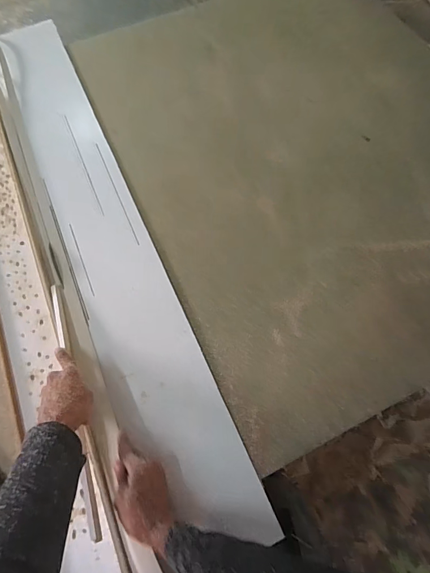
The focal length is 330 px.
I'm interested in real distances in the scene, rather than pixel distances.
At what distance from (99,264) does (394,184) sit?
0.687 metres

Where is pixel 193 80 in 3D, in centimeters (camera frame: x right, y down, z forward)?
(-5.5, -54.4, 85.6)

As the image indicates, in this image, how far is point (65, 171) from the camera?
0.769 m

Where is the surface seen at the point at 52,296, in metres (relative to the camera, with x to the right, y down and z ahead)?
(-0.308, 0.019, 0.640)

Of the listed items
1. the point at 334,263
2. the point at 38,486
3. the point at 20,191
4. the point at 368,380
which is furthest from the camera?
the point at 20,191

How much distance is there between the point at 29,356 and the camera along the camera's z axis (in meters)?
0.615

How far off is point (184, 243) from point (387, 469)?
1.093m

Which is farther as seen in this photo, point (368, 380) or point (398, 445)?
point (398, 445)

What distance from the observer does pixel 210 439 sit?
1.858 ft

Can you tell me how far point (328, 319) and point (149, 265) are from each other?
0.371 m

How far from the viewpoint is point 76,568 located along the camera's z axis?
50.0 cm

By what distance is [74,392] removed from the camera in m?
0.494

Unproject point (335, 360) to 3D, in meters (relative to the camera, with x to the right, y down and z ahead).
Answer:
(0.222, 0.135, 0.611)

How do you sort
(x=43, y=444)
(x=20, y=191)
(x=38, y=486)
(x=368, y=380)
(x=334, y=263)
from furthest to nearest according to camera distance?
(x=20, y=191), (x=334, y=263), (x=368, y=380), (x=43, y=444), (x=38, y=486)

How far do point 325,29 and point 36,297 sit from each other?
103.8 centimetres

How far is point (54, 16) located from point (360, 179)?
7.632ft

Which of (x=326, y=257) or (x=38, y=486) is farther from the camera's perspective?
(x=326, y=257)

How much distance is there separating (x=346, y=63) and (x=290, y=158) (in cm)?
33.6

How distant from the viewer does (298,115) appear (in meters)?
0.822

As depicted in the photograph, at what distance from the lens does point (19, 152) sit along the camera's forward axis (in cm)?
78.1

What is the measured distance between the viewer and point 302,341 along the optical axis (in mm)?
623

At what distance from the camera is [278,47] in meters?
0.880

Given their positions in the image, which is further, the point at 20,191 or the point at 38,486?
the point at 20,191
